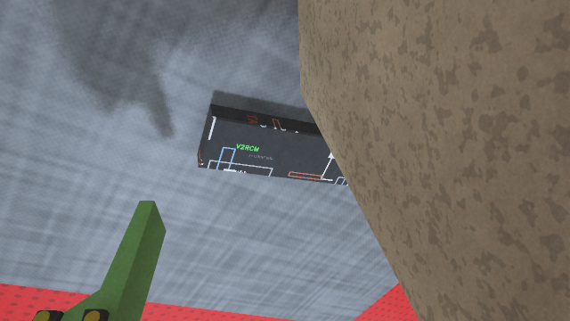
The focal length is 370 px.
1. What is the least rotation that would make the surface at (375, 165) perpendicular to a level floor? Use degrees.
0
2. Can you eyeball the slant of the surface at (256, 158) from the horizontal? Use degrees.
0
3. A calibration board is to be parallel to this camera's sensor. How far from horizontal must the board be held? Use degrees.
42
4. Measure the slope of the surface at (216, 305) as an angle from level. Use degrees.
1
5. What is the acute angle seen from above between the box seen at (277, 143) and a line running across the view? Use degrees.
20
